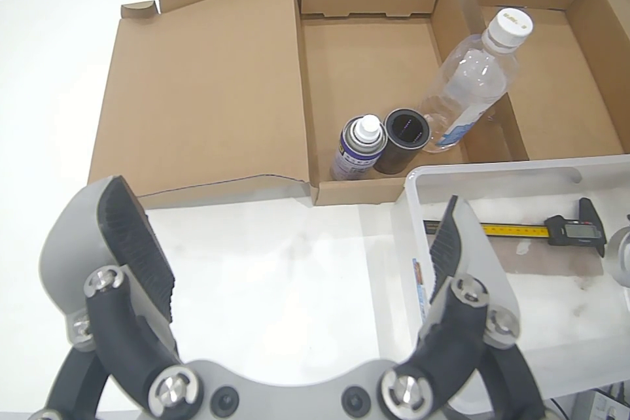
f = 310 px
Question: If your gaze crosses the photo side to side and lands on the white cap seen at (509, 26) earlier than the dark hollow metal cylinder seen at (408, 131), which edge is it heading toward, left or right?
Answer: Left

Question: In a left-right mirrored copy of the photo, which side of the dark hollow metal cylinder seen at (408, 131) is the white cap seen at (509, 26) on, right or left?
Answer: Left

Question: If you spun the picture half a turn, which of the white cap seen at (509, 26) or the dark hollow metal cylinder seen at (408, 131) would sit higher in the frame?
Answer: The dark hollow metal cylinder

